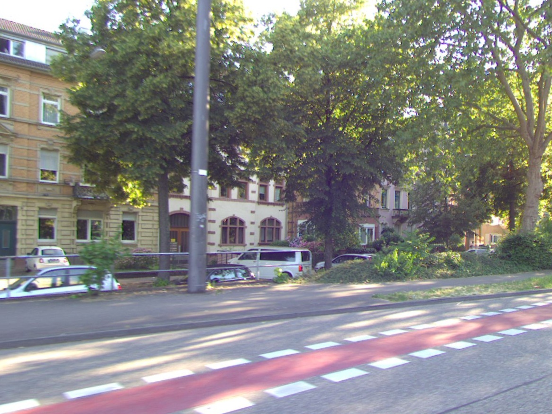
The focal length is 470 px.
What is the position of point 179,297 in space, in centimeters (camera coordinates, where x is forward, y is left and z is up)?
(1024, 204, -187)

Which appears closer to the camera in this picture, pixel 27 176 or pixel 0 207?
pixel 27 176

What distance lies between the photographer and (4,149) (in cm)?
2923

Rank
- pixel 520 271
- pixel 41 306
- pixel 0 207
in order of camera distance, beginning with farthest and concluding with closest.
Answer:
pixel 0 207
pixel 520 271
pixel 41 306

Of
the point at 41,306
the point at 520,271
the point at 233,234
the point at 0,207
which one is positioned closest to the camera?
the point at 41,306

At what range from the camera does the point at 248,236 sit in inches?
1534

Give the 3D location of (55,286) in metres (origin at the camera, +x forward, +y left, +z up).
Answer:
(12.09, 5.45, -1.92)

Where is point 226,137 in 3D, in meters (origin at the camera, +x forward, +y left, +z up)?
(19.56, 1.99, 2.72)

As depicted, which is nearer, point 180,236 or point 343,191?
point 343,191

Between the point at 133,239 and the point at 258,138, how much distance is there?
18.2m

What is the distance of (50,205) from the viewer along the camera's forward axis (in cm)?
3057

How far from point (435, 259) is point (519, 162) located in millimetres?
26065

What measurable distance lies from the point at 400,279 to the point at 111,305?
8.63 metres

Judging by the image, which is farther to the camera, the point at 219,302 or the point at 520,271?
the point at 520,271

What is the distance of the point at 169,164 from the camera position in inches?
817

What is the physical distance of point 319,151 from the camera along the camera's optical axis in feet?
76.2

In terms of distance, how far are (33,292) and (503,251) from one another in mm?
16415

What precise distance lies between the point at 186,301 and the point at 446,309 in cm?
533

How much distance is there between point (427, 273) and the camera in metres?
15.1

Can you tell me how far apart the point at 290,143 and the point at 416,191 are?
48.9 ft

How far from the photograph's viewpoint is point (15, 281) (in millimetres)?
11982

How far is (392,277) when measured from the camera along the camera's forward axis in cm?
1419

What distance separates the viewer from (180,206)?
35.8 meters
